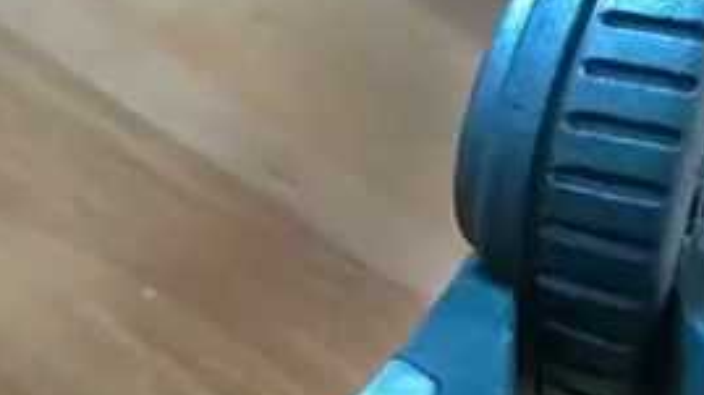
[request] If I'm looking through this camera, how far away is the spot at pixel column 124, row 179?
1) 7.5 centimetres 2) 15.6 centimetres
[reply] 2
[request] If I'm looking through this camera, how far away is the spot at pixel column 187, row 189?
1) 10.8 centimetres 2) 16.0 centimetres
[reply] 2
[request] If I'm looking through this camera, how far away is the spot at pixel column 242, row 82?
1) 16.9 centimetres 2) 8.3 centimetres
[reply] 1
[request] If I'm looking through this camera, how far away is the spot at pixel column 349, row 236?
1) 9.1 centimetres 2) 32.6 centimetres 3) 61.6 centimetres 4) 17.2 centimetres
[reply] 4
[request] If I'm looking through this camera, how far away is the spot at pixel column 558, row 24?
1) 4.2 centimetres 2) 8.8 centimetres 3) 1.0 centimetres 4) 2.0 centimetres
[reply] 2
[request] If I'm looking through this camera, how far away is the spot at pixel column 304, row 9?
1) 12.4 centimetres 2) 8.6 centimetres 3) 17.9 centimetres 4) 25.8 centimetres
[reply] 3
